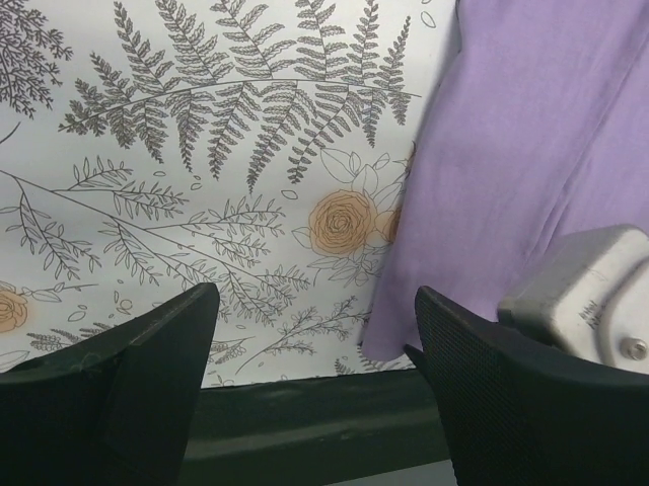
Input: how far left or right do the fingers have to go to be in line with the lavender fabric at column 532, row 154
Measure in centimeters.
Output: Right by 13.3 cm
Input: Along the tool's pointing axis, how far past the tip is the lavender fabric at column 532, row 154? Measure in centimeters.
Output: 11.7 cm
